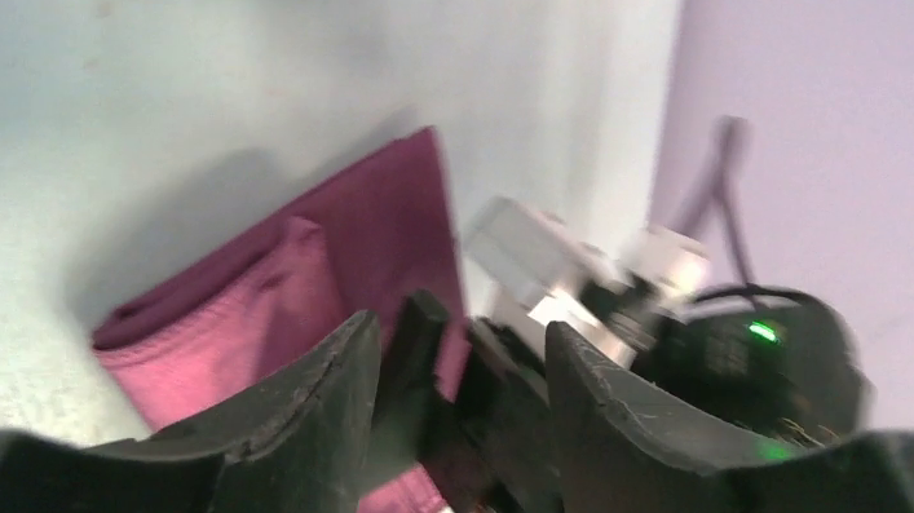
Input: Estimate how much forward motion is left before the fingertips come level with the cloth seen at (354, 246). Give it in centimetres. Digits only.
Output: 7.5
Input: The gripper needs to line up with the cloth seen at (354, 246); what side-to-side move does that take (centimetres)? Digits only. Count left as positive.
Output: +4.5
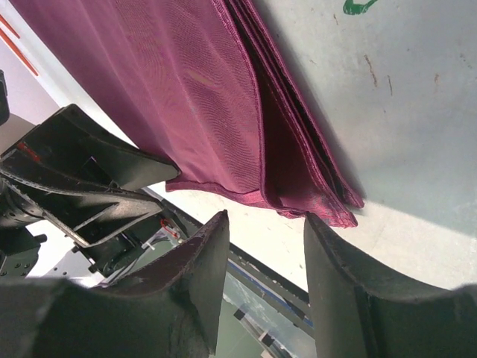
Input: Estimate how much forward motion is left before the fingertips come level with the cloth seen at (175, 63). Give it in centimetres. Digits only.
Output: 6.5
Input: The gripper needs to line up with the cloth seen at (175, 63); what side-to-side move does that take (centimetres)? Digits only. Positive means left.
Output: +4.5
